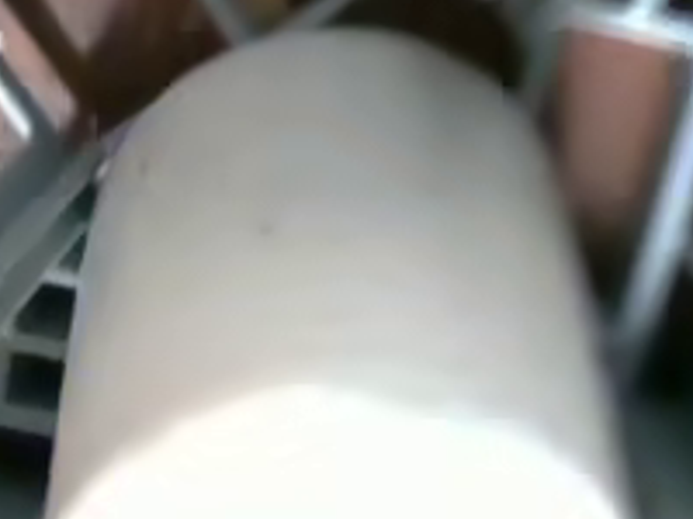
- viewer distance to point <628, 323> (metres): 0.198
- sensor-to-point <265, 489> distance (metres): 0.102
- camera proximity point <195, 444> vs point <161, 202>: point <195, 444>
